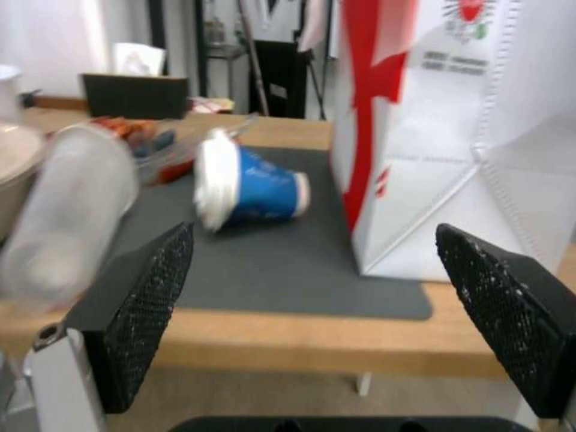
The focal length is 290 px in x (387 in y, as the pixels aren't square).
[INFO] the surface at (277, 35) depth (from camera): 2.617 metres
[INFO] depth reading for the surface at (286, 131): 0.729 metres
[INFO] the surface at (286, 131)–the surface at (141, 136) distance: 0.333 metres
[INFO] camera depth of the surface at (534, 99): 0.246 metres
[INFO] the surface at (90, 401) or the surface at (141, 136) in front: the surface at (90, 401)
[INFO] the surface at (528, 226)/the surface at (248, 122) farther from lens: the surface at (248, 122)
[INFO] the surface at (528, 226) / the surface at (534, 99) distance: 0.091 metres
